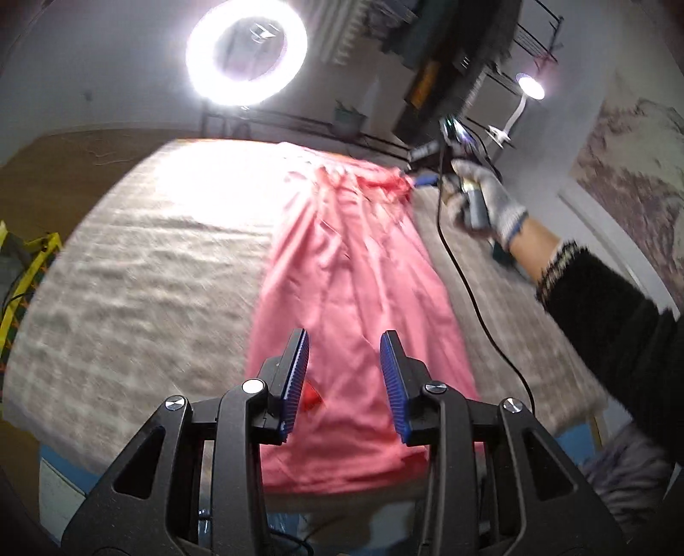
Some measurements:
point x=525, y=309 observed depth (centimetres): 38.2
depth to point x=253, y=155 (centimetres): 48.3
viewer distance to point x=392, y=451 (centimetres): 16.6
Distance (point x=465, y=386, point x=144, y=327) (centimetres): 31.7
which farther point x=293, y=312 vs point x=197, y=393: point x=293, y=312
